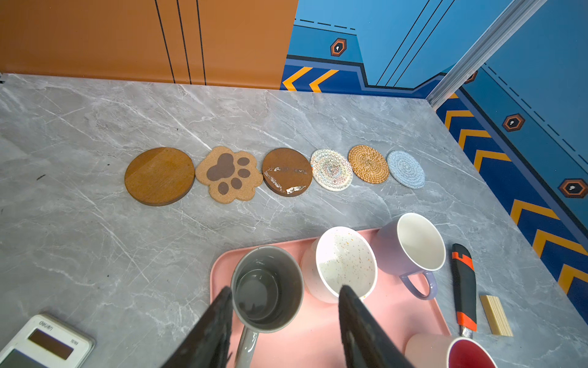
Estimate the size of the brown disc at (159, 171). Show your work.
True span ≈ 10.8 cm
Edge pixels: (159, 147), (159, 205)
Span in the image = 205 − 147 = 58 px
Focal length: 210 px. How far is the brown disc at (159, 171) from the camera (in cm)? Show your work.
Depth = focal length × true span / span in the image = 210 × 10.8 / 58 = 39.1 cm
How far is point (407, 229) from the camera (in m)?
0.38
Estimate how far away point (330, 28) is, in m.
0.50
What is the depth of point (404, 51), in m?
0.60
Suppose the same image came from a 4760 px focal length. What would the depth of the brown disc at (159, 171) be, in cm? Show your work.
Depth = focal length × true span / span in the image = 4760 × 10.8 / 58 = 886.3 cm
